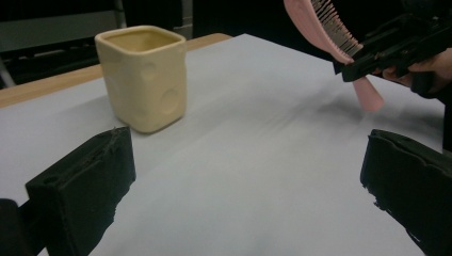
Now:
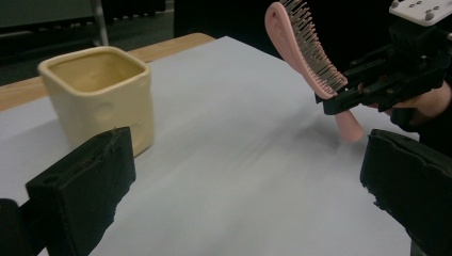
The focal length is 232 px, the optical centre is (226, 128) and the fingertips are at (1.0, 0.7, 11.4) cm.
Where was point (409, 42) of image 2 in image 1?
[420, 5]
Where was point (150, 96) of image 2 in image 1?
[185, 65]
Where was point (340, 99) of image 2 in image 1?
[357, 65]
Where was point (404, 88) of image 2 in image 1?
[419, 47]
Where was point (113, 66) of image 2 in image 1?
[151, 44]
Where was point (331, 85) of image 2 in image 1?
[348, 53]
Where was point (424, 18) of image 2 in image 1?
out of view
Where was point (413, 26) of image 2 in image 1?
out of view
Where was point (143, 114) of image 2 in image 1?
[179, 81]
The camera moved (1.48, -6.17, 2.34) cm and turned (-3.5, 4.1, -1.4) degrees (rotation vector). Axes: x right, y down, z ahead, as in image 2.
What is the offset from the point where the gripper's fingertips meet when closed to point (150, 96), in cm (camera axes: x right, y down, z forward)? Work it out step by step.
Match in image 1: (185, 65)
Lens distortion: small
Without the rotation = (185, 65) rotated by (3.5, -4.1, 1.4) degrees = (168, 47)
Shift in y = 47 − 96 = -49 px
Pixels from centre = 47 − 128 = -81 px
Depth = (focal length × move down − pixels from centre × move ahead) / shift = (232 × (-6.17) − (-81) × 2.34) / (-49) = (-1431.44 − (-189.54)) / (-49) = -1241.9 / (-49) = 25.3 cm
Right of the camera = (x − centre x) × depth / focal length = (150 − 226) × 25.3 / 232 = -8.3 cm
Down from the camera = (y − centre y) × depth / focal length = (96 − 128) × 25.3 / 232 = -3.5 cm
Offset = (right, down, depth) − fingertips = (-8.3, -3.5, 25.3) − (1.0, 0.7, 11.4) = (-9.3, -4.2, 13.9) cm
Between the fingers? no
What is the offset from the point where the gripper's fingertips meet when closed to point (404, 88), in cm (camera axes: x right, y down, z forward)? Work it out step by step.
Match in image 1: (419, 47)
Lens distortion: small
Without the rotation = (419, 47) rotated by (3.5, -4.1, 1.4) degrees = (398, 40)
Shift in y = 40 − 88 = -48 px
Pixels from centre = 40 − 128 = -88 px
Depth = (focal length × move down − pixels from centre × move ahead) / shift = (232 × (-6.17) − (-88) × 2.34) / (-48) = (-1431.44 − (-205.92)) / (-48) = -1225.52 / (-48) = 25.5 cm
Right of the camera ≈ 19.9 cm
Down from the camera ≈ -4.5 cm
Offset = (right, down, depth) − fingertips = (19.9, -4.5, 25.5) − (1.0, 0.7, 11.4) = (18.9, -5.2, 14.1) cm
Between the fingers? no
